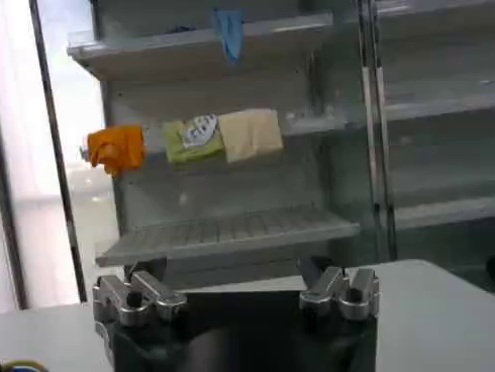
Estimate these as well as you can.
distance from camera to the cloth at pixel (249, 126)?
110.1 centimetres.
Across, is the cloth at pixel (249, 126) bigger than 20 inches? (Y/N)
N.
